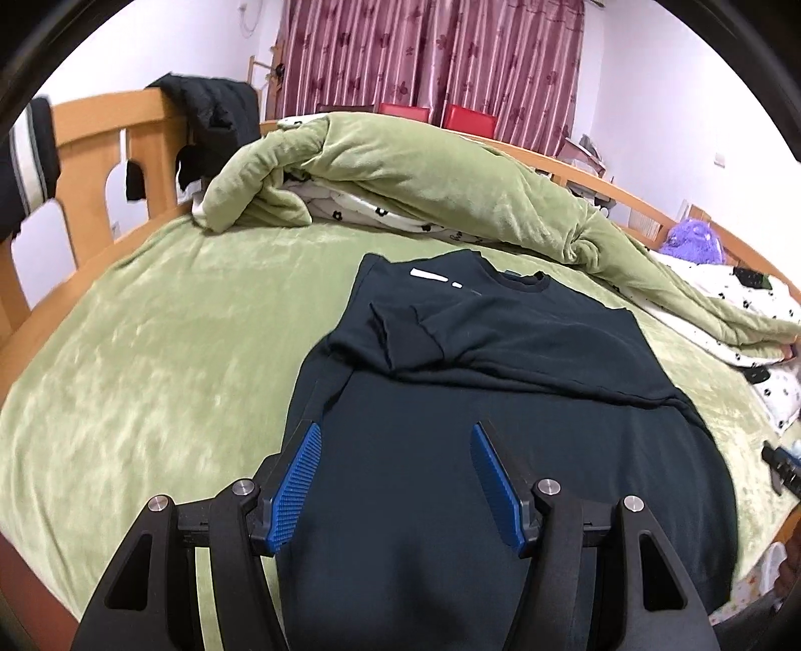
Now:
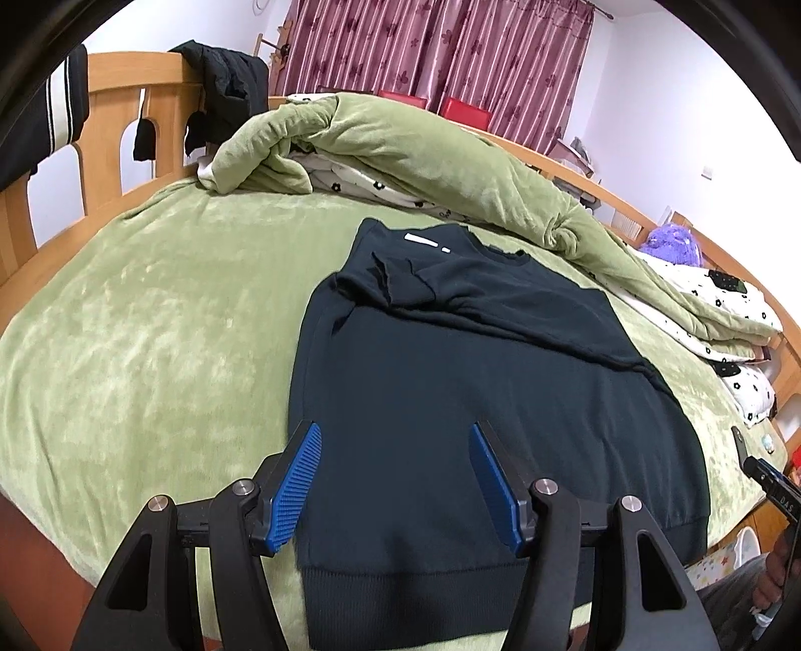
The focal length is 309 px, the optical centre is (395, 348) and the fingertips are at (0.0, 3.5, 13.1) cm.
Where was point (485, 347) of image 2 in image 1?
[504, 406]
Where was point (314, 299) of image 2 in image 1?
[305, 369]
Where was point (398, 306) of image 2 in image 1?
[400, 370]
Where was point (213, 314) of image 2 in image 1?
[200, 390]
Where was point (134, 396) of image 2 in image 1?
[127, 487]
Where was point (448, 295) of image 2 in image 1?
[458, 350]
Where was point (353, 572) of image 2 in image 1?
out of view
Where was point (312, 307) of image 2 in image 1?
[302, 381]
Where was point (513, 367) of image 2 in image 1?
[534, 431]
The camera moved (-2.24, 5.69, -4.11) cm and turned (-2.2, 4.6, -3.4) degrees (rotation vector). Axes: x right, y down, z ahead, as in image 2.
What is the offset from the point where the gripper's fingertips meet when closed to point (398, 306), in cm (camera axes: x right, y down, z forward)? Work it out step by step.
Same point in image 1: (400, 370)
Lens distortion: small
With the camera's turn undone = (400, 370) rotated by (2.2, -4.6, 3.4) degrees = (374, 358)
Parallax in y = 358 − 306 = 52 px
Pixels from centre = 358 − 348 = 10 px
Depth = (focal length × move down − pixels from centre × move ahead) ÷ parallax = (309 × 5.69 − 10 × (-4.11)) ÷ 52 = (1758.21 − (-41.1)) ÷ 52 = 1799.31 ÷ 52 = 34.6 cm
Right of the camera = (x − centre x) × depth ÷ focal length = (398 − 395) × 34.6 ÷ 309 = 0.3 cm
Down from the camera = (y − centre y) × depth ÷ focal length = (306 − 348) × 34.6 ÷ 309 = -4.7 cm
Offset = (right, down, depth) − fingertips = (0.3, -4.7, 34.6) − (0.0, 3.5, 13.1) = (0.3, -8.2, 21.5) cm
Would the fingertips close on that exact spot? no
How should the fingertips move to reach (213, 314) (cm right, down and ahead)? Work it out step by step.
Same point in image 1: (200, 390)
Lens distortion: too large to triangulate
Estimated depth ≈ 29.3 cm
Right of the camera ≈ -19.8 cm
Down from the camera ≈ -3.8 cm
Offset = (right, down, depth) − fingertips = (-19.8, -3.8, 29.3) − (0.0, 3.5, 13.1) = (-19.8, -7.3, 16.2) cm
Would the fingertips close on that exact spot? no
